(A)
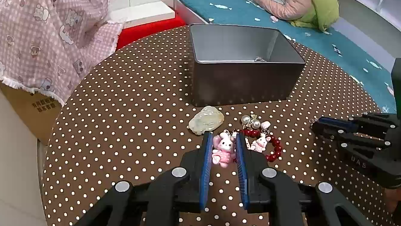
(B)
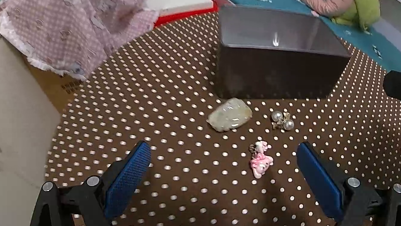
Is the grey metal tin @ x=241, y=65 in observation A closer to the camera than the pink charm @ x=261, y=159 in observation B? nope
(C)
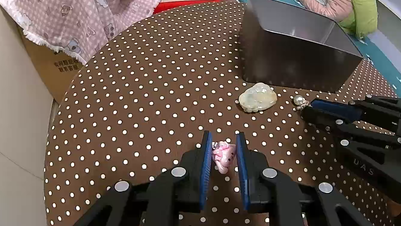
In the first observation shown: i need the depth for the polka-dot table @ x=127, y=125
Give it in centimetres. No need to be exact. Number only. 19
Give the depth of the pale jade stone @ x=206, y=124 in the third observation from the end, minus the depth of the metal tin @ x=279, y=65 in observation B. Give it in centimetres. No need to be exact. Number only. 4
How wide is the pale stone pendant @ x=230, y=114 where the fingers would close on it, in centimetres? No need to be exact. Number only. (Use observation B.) 3
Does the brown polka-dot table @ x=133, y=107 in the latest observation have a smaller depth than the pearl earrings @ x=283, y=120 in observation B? yep
